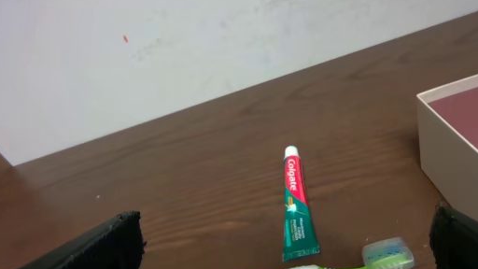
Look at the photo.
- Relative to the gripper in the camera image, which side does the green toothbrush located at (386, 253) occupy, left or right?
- Right
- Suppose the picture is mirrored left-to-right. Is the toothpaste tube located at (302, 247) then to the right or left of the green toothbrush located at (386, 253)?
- Right
